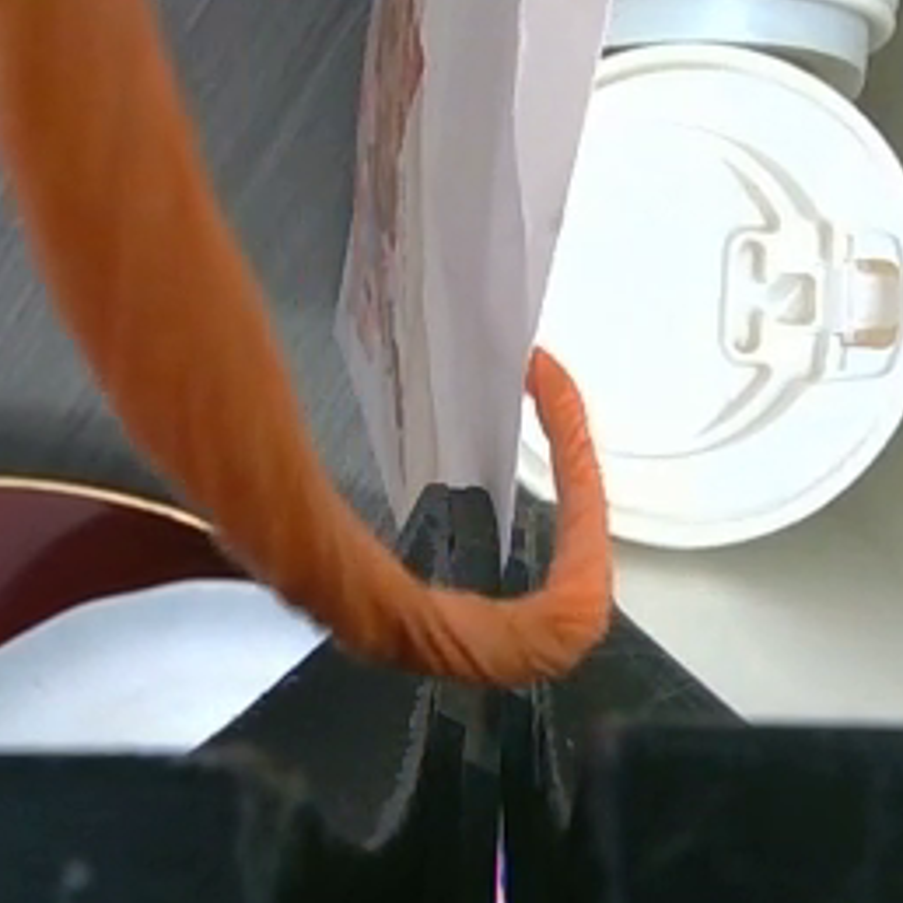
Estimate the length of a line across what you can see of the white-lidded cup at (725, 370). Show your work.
Actual size ~ 8.6 cm
Edge pixels: (688, 546), (790, 63)
Size in pixels = sqrt((790 - 688)**2 + (546 - 63)**2) = 494 px
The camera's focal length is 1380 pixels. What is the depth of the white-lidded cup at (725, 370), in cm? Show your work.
Distance = focal length * actual size / size in pixels = 1380 * 8.6 / 494 = 24.0 cm
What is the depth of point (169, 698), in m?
0.39
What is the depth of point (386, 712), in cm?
8.5
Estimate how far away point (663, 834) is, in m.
0.03
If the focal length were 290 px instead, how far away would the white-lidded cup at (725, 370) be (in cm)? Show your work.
Distance = focal length * actual size / size in pixels = 290 * 8.6 / 494 = 5.0 cm
